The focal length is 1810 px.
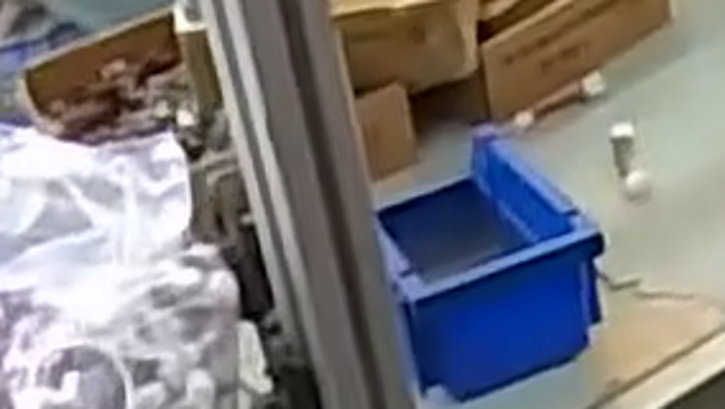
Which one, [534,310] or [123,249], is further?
[534,310]

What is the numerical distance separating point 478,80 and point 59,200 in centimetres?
38.4

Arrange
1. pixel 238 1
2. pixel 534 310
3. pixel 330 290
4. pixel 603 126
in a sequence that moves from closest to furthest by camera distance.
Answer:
pixel 238 1 → pixel 330 290 → pixel 534 310 → pixel 603 126

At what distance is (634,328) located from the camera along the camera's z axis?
0.907m

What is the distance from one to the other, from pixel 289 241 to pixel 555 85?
1.437 feet

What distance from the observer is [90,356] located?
2.452 ft

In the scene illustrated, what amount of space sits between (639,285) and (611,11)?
10.90 inches

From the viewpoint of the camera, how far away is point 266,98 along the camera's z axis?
27.88 inches

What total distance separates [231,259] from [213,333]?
0.201 ft

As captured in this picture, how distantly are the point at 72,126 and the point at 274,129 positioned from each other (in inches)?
18.62

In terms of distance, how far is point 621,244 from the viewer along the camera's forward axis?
985 millimetres

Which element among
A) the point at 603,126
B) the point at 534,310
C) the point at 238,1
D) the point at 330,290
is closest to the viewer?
the point at 238,1

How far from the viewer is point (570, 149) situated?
42.29 inches

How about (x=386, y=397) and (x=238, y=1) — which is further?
(x=386, y=397)

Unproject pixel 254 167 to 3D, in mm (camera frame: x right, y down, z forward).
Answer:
(-43, -15, 727)

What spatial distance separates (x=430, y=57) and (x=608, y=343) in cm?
24.9

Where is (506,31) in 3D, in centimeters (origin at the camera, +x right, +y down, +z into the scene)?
(8.8, -10.5, 110.7)

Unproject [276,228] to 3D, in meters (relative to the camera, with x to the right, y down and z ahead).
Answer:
(-0.035, 0.010, 0.740)

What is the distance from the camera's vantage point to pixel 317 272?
2.466 feet

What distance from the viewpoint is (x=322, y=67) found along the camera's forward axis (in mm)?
708

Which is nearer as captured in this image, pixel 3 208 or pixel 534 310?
pixel 3 208

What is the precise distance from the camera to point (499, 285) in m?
0.878

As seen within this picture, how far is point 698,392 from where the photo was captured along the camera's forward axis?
34.81 inches
